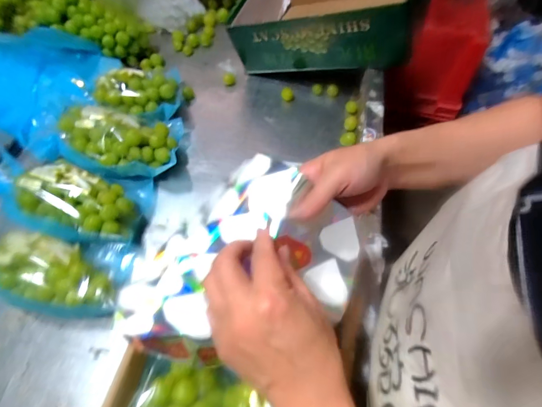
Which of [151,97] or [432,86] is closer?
[151,97]

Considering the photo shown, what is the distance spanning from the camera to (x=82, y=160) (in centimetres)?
54.1

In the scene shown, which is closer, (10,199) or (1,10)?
(10,199)

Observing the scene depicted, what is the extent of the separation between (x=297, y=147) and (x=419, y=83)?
2.652 feet

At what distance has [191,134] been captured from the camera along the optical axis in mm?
642

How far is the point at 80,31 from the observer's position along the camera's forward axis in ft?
2.305

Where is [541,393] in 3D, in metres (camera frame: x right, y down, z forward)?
(0.104, 0.073, 0.123)

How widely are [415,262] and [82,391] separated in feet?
1.531

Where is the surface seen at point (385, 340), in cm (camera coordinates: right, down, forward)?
(10.0, 11.9, 27.7)

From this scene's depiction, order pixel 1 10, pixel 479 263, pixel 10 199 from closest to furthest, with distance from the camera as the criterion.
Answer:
pixel 479 263
pixel 10 199
pixel 1 10

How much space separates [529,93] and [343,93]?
0.916 meters

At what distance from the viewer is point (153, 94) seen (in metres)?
0.617

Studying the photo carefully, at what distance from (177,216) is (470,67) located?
1096 mm

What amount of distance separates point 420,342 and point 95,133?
55.5cm

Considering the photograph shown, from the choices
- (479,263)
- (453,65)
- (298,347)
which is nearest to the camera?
(479,263)

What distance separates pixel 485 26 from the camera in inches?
39.29

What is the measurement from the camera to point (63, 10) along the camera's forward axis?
0.678 m

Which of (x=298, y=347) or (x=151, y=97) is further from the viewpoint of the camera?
(x=151, y=97)

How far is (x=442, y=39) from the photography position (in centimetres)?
100.1

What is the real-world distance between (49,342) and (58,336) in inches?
0.56

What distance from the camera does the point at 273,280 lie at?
207 millimetres

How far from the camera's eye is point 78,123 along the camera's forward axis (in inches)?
21.02

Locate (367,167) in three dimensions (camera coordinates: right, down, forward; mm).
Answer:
(80, -30, 266)
